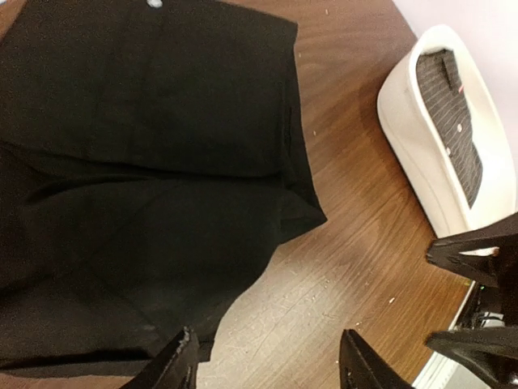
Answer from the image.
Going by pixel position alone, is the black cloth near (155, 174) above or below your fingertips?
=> In the image, the black cloth near (155, 174) is above the fingertips.
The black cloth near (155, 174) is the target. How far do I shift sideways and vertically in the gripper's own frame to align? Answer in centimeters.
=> The gripper should go 8.0 centimeters left and 3.0 centimeters up.
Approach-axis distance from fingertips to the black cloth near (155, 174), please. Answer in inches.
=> I'd say 4.3 inches.
